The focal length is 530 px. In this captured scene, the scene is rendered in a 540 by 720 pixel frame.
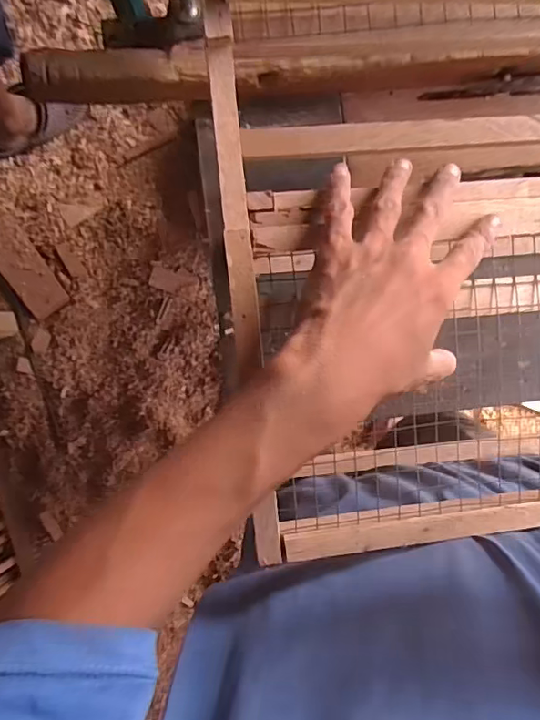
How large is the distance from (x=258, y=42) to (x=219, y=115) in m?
0.048

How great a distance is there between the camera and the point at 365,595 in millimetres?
324

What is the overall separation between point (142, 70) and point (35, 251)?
0.804 meters

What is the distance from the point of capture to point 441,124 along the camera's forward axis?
0.563m

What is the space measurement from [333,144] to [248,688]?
0.491 metres

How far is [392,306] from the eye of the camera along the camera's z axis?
0.916 ft

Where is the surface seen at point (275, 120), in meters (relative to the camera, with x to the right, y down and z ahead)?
(0.008, -0.271, 0.654)

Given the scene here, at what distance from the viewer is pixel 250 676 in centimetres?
28.3

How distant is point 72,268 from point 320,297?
1.162m

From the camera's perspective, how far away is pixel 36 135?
4.396ft

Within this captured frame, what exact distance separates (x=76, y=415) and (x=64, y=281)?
0.319 metres

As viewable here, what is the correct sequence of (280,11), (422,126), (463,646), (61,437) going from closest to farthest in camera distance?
1. (463,646)
2. (280,11)
3. (422,126)
4. (61,437)

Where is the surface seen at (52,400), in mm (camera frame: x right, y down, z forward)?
(-519, 105, 1298)

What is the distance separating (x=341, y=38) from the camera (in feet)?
1.149

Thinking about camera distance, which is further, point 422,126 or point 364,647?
point 422,126

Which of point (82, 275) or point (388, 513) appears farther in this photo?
point (82, 275)

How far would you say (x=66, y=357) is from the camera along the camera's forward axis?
4.306 feet

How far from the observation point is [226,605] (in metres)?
0.404

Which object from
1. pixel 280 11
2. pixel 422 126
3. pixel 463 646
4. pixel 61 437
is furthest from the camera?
pixel 61 437

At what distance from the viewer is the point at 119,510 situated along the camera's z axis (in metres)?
0.247

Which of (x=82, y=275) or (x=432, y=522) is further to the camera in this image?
(x=82, y=275)

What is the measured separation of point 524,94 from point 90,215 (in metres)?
0.989

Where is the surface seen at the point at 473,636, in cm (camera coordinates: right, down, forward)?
(10.5, 14.3, 25.6)
